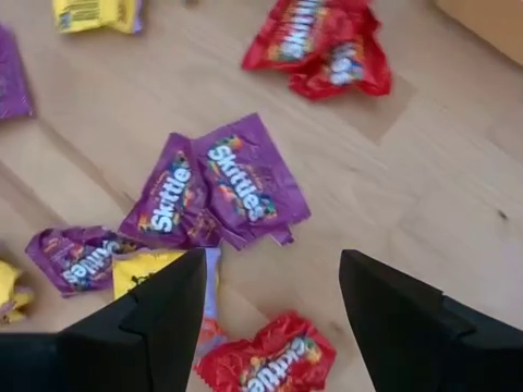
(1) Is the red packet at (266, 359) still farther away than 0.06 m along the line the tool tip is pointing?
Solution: yes
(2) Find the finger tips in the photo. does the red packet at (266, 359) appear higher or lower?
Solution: lower
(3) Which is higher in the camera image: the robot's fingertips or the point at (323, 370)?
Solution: the robot's fingertips
